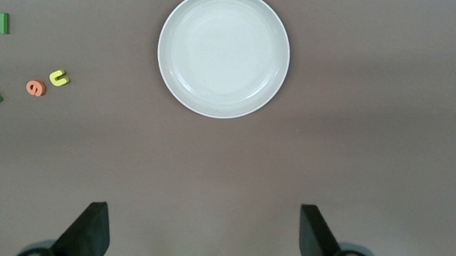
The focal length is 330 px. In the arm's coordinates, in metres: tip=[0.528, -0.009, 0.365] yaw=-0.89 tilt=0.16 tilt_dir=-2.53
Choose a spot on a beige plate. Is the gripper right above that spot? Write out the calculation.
Beige plate: at (223, 53)
Where the gripper would land: (222, 68)
Gap right in the picture ~ 0.002 m
Gap up in the picture ~ 0.024 m
Picture right, in the arm's axes = (cos(yaw), sin(yaw)) = (cos(-0.89), sin(-0.89)) = (0.629, -0.777)
Picture up, in the arm's axes = (-sin(yaw), cos(yaw)) = (0.777, 0.629)
Move = gap right * picture right + gap up * picture up = 0.002 * (0.629, -0.777) + 0.024 * (0.777, 0.629) = (0.020, 0.014) m
Target = tip + move = (0.528, -0.009) + (0.020, 0.014) = (0.548, 0.005) m
Distance to move = sqrt(0.020**2 + 0.014**2) = 0.024 m
Lined up (within 0.02 m)? 0.024 >= 0.02, so no
